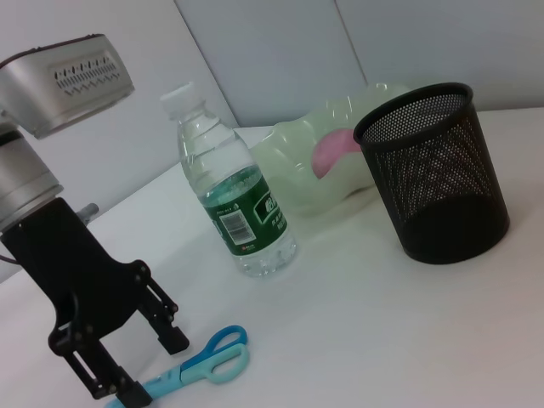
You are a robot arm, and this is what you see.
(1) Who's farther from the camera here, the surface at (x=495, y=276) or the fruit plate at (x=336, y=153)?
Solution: the fruit plate at (x=336, y=153)
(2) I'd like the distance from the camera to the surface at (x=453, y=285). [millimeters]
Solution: 347 millimeters
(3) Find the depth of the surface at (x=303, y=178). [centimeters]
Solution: 61.3 centimeters
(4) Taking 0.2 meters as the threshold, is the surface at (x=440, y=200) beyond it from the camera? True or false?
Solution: true
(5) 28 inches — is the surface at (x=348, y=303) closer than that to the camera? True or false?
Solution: true
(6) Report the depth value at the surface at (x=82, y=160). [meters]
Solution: 0.882 meters
